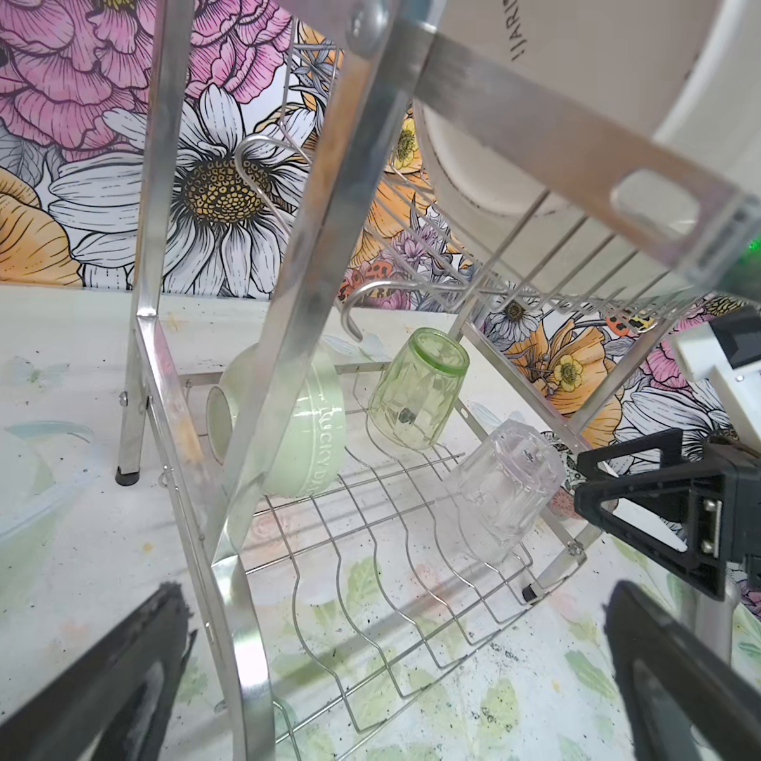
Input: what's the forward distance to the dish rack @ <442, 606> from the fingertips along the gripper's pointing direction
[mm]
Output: 185
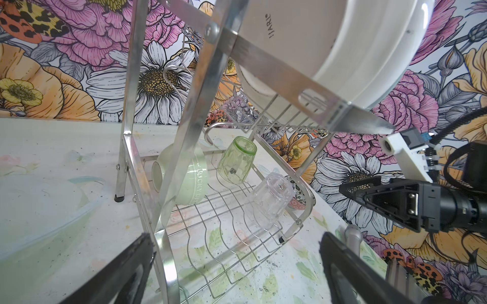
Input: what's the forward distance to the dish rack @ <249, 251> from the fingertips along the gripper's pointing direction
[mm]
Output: 175
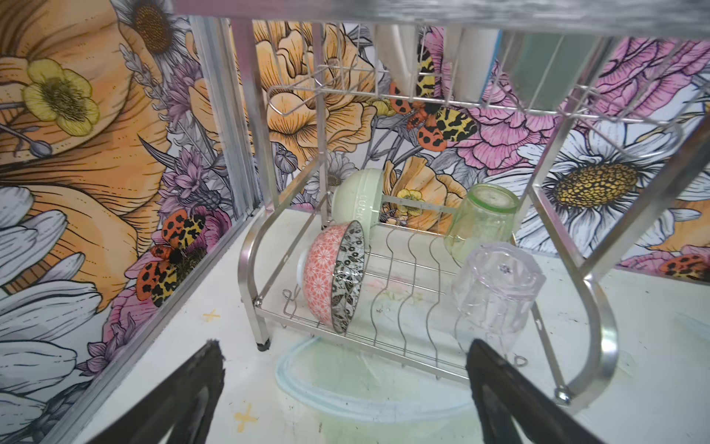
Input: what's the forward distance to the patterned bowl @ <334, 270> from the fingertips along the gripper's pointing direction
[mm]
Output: 125
